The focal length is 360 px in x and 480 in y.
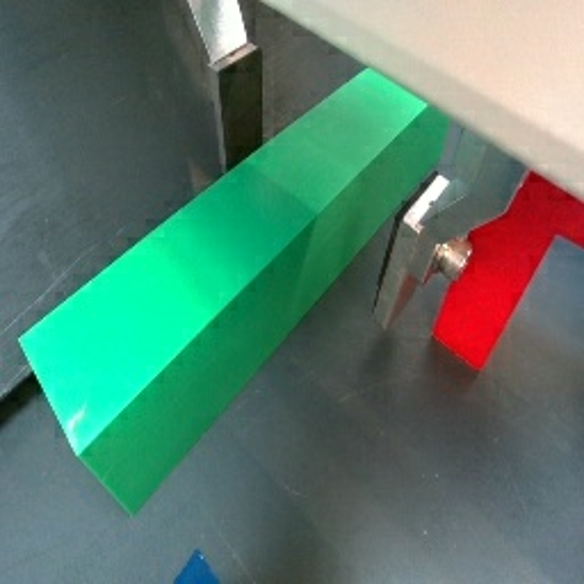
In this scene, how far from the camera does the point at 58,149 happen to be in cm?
13.1

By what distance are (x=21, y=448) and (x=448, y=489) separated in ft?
0.464

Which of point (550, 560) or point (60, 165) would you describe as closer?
point (550, 560)

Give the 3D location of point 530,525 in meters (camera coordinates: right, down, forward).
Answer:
(0.074, 0.052, 0.106)

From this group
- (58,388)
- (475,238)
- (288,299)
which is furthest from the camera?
(288,299)

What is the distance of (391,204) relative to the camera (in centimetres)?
17.2

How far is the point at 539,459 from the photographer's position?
0.116 meters

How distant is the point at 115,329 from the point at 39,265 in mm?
51

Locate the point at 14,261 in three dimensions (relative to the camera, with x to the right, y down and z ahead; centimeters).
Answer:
(-9.3, -0.9, 12.2)

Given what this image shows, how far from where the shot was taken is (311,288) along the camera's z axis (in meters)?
0.142

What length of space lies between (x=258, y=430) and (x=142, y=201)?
0.085 metres

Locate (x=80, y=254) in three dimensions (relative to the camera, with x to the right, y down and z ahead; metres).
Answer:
(-0.077, -0.011, 0.133)

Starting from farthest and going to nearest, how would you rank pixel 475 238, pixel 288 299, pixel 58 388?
pixel 288 299, pixel 475 238, pixel 58 388

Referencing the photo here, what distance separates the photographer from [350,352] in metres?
0.138

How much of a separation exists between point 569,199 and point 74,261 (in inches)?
6.13

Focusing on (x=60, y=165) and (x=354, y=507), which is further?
(x=60, y=165)

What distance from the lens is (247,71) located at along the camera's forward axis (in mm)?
137

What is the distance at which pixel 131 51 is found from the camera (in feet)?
0.485

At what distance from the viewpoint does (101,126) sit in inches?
5.51

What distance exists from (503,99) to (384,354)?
9.1 centimetres

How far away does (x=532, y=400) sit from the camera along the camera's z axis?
4.98 inches

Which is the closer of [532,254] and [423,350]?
[532,254]

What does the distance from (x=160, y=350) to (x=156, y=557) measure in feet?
0.155
